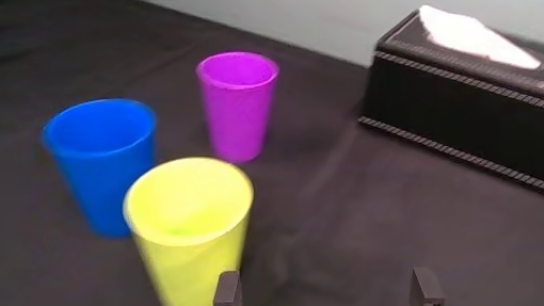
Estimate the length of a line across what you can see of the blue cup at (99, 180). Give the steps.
True size ≈ 9.4 cm
Edges: (99, 99), (99, 234)
Size in pixels = 234 - 99 = 135 px
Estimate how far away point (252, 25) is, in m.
0.937
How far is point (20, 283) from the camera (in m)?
0.262
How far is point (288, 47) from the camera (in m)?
0.592
